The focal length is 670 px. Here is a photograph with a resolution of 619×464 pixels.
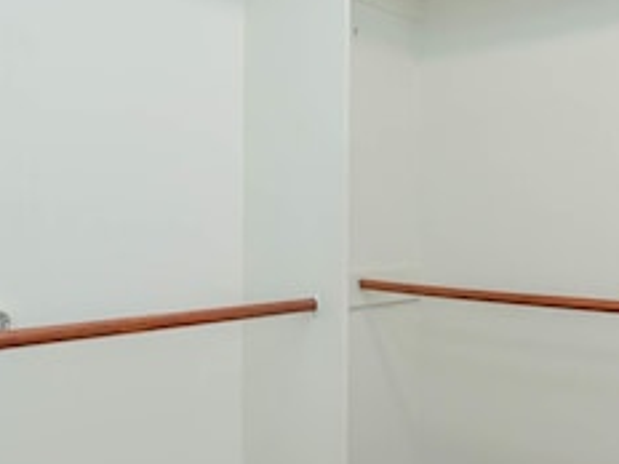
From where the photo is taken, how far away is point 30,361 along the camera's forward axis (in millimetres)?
1776

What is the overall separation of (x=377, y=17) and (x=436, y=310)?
1.15 m

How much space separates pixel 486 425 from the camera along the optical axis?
2425 mm

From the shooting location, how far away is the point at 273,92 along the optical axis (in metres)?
2.00

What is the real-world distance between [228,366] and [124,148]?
2.30 ft

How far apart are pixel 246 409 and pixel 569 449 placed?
3.58 feet

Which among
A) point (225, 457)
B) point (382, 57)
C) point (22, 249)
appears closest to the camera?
point (22, 249)

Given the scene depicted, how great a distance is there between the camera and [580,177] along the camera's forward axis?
2.14 metres

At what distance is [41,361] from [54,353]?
0.03 m

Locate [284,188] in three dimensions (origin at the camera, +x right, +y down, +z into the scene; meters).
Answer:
(-0.05, -0.13, 1.98)

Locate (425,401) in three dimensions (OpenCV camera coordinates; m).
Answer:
(0.49, 0.67, 2.64)

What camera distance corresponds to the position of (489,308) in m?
2.42

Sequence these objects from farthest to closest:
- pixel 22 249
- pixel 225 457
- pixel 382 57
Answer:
1. pixel 382 57
2. pixel 225 457
3. pixel 22 249

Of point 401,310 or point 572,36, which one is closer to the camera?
point 572,36

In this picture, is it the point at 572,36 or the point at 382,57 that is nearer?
the point at 572,36

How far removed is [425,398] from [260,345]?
90 cm

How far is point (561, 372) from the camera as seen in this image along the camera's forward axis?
2.21 m

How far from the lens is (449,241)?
255 centimetres

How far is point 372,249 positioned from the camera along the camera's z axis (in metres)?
2.51

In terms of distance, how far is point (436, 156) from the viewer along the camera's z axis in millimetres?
2587

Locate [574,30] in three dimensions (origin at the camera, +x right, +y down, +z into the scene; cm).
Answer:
(92, -69, 213)

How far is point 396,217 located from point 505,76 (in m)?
0.68
